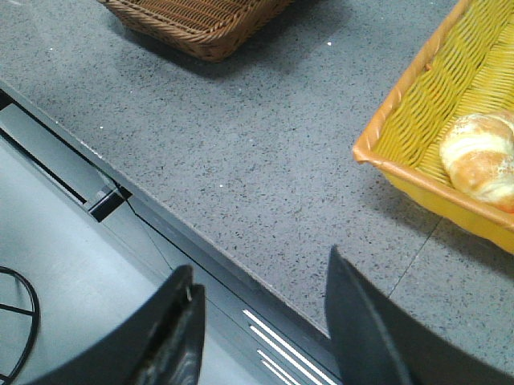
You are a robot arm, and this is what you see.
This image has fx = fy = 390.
Aiming the end effector at the yellow basket @ column 459, row 75 requires, in the camera image, a move up.
The forward offset of the yellow basket @ column 459, row 75 from the gripper's fingertips along the approach axis is 32.1 cm.
The horizontal offset in the image from the tool tip to the yellow basket @ column 459, row 75 is 20.3 cm to the right.
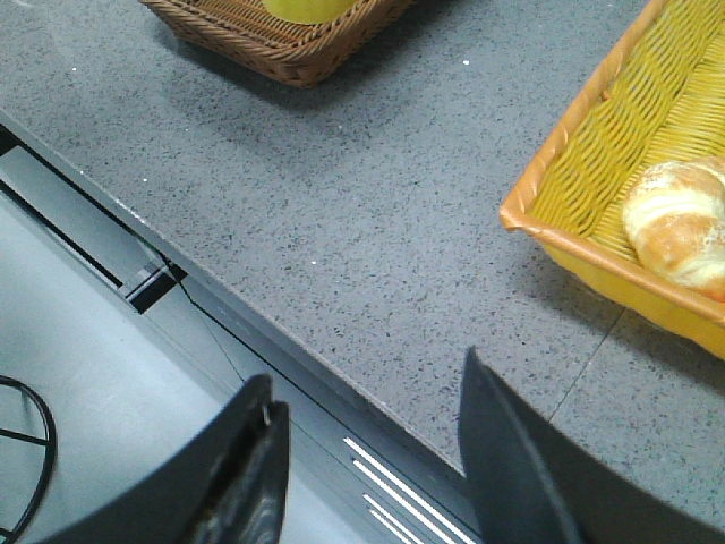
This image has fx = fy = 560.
Aiming the end effector at the brown wicker basket @ column 298, row 56 requires, in the camera image, a move up.
The forward offset of the yellow basket @ column 650, row 107 from the gripper's fingertips along the approach axis is 32.4 cm.
The horizontal offset in the image from the tool tip to the yellow basket @ column 650, row 107 is 20.6 cm to the right.
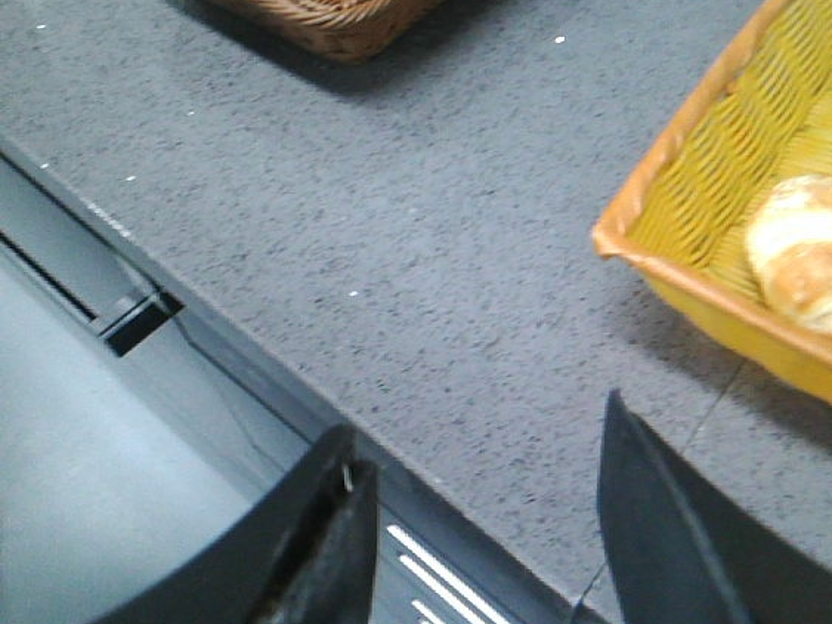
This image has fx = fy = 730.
Aiming the end effector at the yellow basket @ column 829, row 85 requires, in the camera image, a move up.
The forward offset of the brown wicker basket @ column 322, row 18 from the gripper's fingertips along the approach axis is 34.0 cm.
The horizontal offset in the image from the tool tip to the brown wicker basket @ column 322, row 18 is 8.8 cm to the left.
